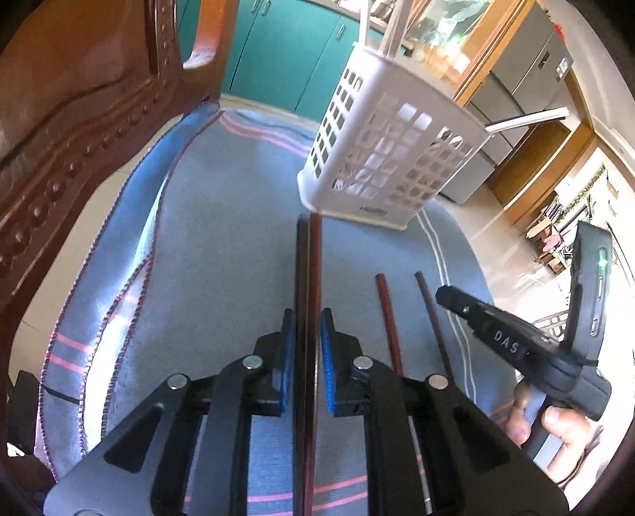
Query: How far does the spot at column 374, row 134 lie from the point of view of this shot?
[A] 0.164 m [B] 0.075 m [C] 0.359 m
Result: A
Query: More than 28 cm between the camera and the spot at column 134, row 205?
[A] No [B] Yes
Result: A
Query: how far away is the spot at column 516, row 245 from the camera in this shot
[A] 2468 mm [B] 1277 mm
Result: A
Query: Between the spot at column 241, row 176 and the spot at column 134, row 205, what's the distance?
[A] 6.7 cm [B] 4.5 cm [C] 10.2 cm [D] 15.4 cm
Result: C
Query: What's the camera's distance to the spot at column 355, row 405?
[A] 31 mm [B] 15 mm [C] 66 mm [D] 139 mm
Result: C
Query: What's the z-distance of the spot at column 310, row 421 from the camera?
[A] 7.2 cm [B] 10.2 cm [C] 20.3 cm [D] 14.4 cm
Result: B
